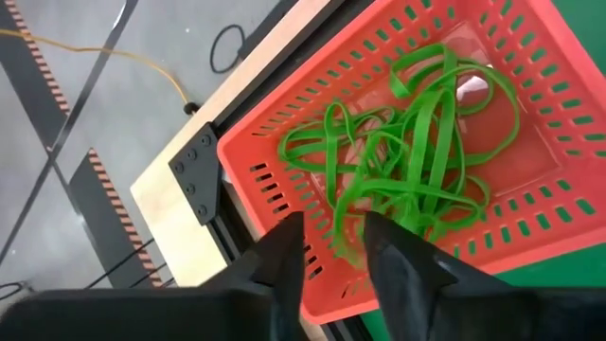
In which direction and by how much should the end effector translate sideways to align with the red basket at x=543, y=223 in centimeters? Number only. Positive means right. 8.5
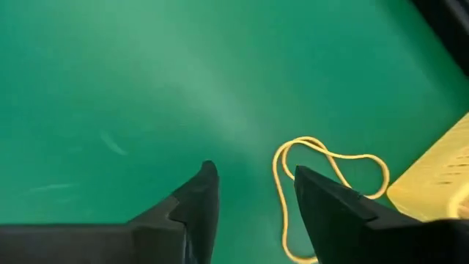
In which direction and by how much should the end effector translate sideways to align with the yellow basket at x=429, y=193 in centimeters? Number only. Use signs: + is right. 9.1
